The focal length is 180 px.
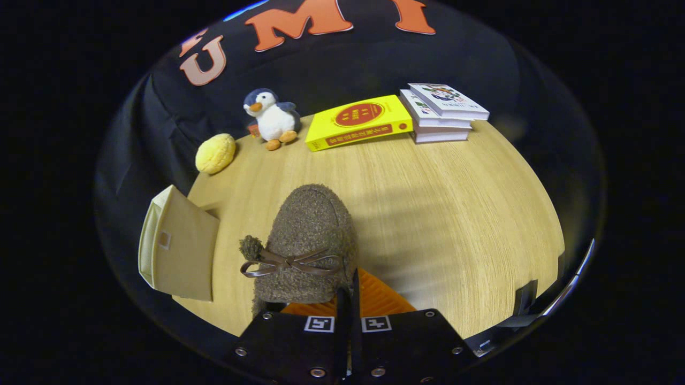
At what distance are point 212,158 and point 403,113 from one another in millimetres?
601

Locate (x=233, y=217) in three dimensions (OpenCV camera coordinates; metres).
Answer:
(-0.287, 0.051, 0.370)

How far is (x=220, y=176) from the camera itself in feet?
1.616

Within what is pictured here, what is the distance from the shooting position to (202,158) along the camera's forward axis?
435mm

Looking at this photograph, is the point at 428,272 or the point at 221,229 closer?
the point at 428,272

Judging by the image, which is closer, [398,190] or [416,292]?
[416,292]

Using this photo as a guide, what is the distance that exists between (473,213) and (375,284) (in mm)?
245

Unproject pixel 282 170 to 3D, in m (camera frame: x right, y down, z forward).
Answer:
(-0.166, -0.084, 0.420)

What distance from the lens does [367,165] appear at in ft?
1.191

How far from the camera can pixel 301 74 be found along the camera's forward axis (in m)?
0.489

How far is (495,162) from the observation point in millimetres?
290

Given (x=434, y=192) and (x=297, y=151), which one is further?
(x=297, y=151)

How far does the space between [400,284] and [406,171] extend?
0.236 meters

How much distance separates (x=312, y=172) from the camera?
389 mm

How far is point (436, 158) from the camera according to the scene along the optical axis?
0.333m

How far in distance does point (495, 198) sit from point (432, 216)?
0.487 ft

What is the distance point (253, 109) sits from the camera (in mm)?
382
